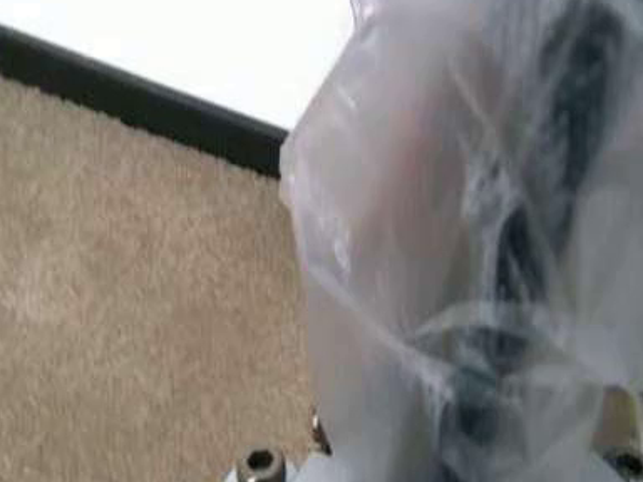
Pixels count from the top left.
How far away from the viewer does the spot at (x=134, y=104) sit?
Somewhere near 23.3in.
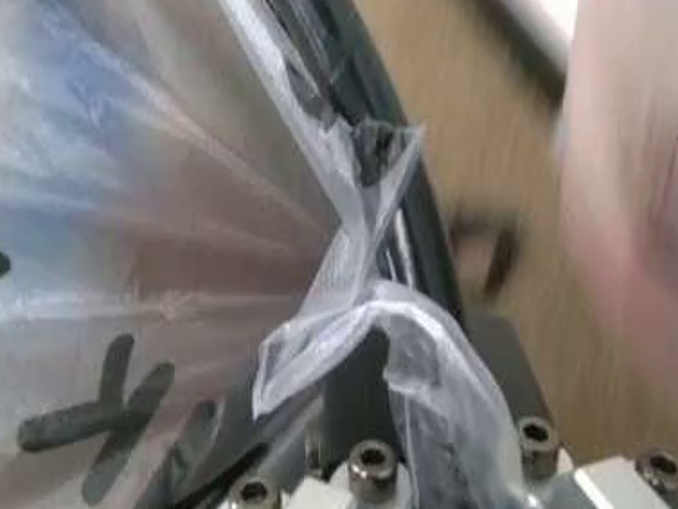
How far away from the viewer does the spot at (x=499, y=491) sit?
Somewhere near 3.6in.
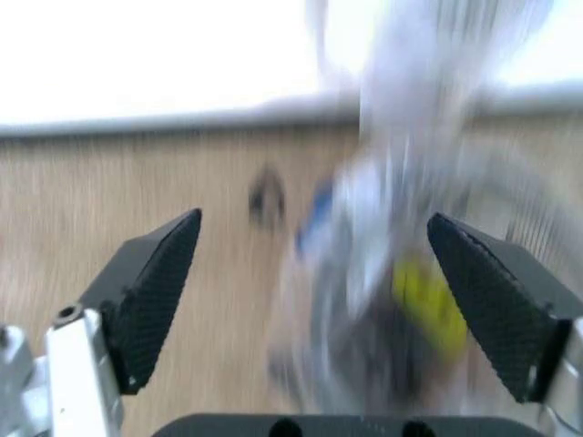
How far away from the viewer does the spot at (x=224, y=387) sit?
Somewhere near 17.5in.
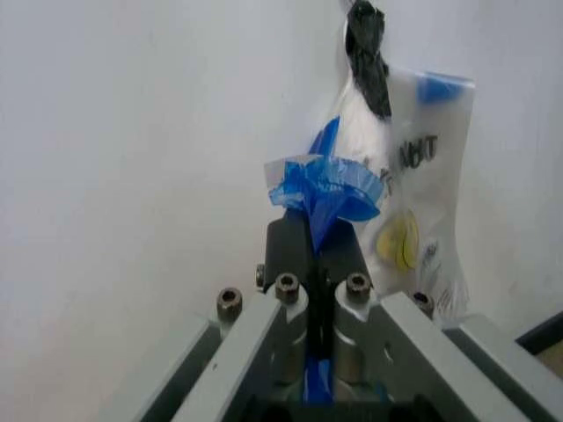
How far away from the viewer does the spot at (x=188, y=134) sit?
Somewhere near 15.4in.
